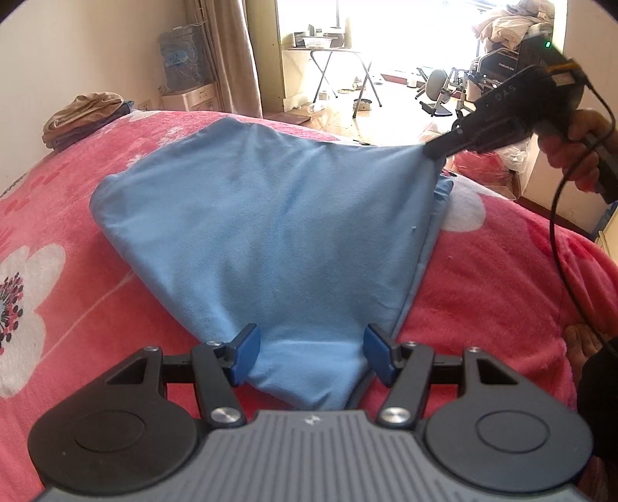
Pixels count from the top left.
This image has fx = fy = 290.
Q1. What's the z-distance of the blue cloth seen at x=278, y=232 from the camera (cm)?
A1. Roughly 20.3 centimetres

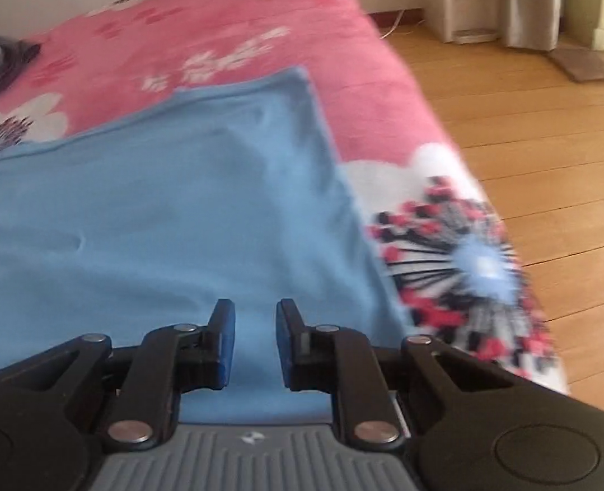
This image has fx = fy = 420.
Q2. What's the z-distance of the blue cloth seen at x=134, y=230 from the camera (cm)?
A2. Roughly 24.5 centimetres

